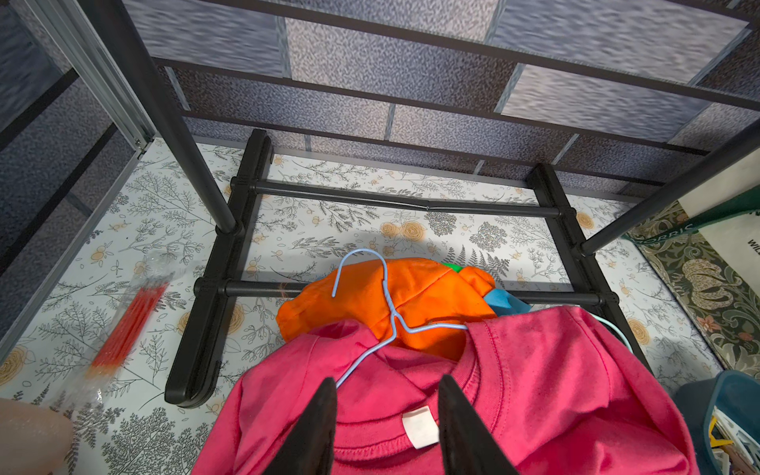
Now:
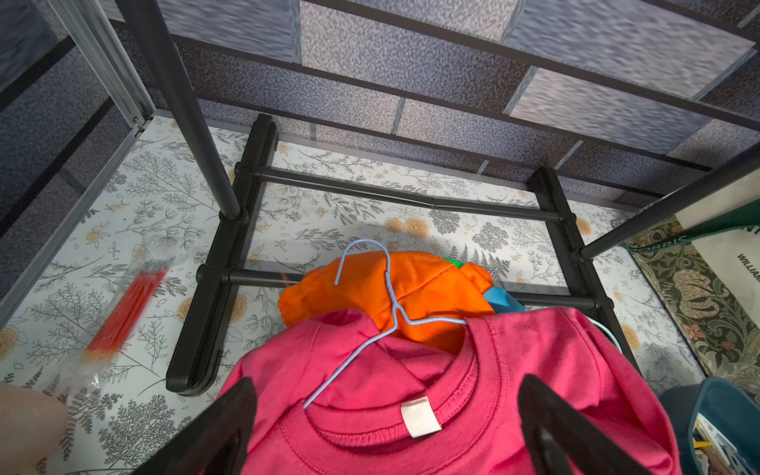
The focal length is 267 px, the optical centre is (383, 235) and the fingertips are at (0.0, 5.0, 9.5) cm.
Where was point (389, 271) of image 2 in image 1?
[386, 280]
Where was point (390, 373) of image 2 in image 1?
[390, 383]
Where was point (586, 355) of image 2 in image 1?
[592, 355]
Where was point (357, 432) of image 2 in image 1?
[359, 445]
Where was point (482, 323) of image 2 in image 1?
[483, 327]
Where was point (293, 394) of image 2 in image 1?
[292, 409]
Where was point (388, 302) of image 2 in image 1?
[386, 311]
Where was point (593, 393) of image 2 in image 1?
[601, 394]
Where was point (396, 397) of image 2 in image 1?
[397, 408]
